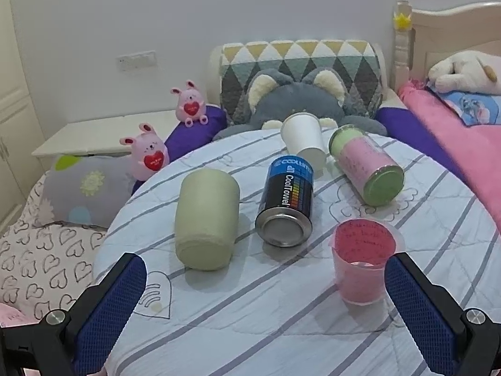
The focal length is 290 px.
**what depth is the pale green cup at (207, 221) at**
0.296 meters

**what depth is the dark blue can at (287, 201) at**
0.313 meters

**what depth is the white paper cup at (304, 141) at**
0.441 meters

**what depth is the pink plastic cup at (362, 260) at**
0.246 meters

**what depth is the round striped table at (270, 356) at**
0.219 meters

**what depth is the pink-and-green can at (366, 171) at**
0.359 meters

